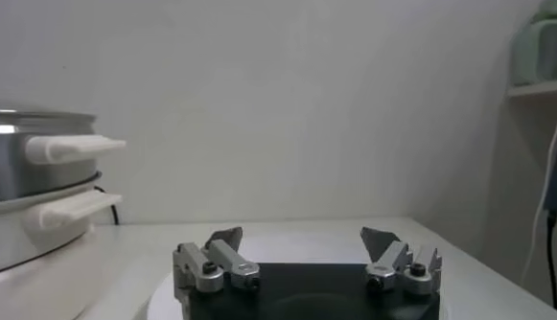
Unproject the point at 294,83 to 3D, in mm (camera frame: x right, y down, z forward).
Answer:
(33, -154, 646)

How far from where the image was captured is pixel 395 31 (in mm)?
638

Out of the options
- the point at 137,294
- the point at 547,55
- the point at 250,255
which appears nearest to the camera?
the point at 137,294

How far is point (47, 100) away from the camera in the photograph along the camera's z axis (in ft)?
2.106

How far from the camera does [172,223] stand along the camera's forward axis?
671 mm

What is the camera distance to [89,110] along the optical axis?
25.38 inches

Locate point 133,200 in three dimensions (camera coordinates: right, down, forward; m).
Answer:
(-0.301, 0.085, 0.668)

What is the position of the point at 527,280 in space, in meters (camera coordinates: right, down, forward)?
(0.565, 0.273, 0.696)

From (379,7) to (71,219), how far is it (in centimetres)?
63.0

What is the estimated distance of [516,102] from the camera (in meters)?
0.667

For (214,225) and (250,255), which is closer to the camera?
(250,255)

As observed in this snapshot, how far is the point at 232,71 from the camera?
63.9cm

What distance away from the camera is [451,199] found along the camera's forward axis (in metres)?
0.687

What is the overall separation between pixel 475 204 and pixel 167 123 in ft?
2.259

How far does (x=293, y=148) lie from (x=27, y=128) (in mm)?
457

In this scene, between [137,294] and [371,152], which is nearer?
[137,294]

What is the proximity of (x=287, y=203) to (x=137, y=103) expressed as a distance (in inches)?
14.38

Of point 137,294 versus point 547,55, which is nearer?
point 137,294

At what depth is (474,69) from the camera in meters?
0.654

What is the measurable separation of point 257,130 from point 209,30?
217 millimetres

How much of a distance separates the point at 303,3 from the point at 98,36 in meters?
0.406

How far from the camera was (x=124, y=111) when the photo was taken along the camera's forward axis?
646 millimetres

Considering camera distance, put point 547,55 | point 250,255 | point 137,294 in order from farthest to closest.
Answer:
point 547,55 > point 250,255 > point 137,294
